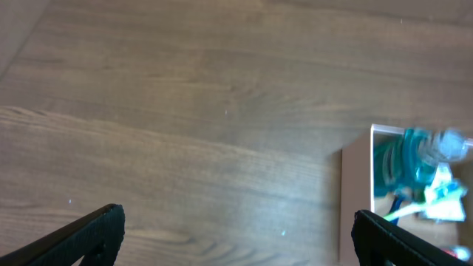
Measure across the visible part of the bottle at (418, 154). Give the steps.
True size ≈ 7.4 cm
Edges: (414, 128), (424, 188)
Size in the image = √((424 - 414)² + (188 - 128)²) = 61 px
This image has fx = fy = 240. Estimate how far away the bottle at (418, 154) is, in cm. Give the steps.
Distance from the camera = focal length · true size / size in the image = 240 · 7.4 / 61 = 29.1 cm
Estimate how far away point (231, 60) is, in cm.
49.9
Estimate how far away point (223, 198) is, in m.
0.397
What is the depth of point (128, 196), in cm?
39.8
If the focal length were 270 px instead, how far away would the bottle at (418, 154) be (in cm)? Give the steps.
Distance from the camera = focal length · true size / size in the image = 270 · 7.4 / 61 = 32.8 cm
